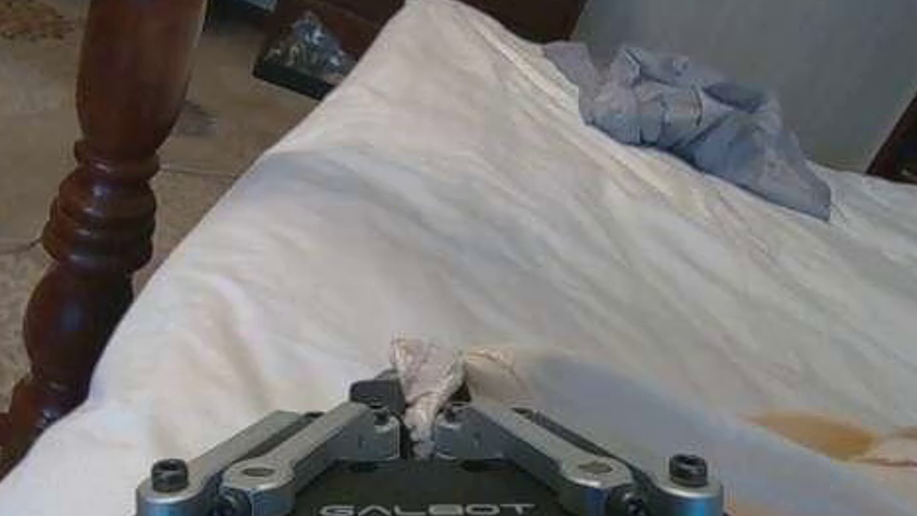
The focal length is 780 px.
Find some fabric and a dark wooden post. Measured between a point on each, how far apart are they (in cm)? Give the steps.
Fabric: at (447, 205), depth ≈ 62.4 cm
Dark wooden post: at (146, 18), depth ≈ 64.2 cm
Difference across the image ≈ 29.2 cm
Depth difference = 64.2 - 62.4 = 1.8 cm
Distance = √(difference across the image² + depth difference²) = √(29.2² + 1.8²) = 29.3 cm
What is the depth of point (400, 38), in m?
1.239
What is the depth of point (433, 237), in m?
0.560
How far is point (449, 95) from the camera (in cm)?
94.3
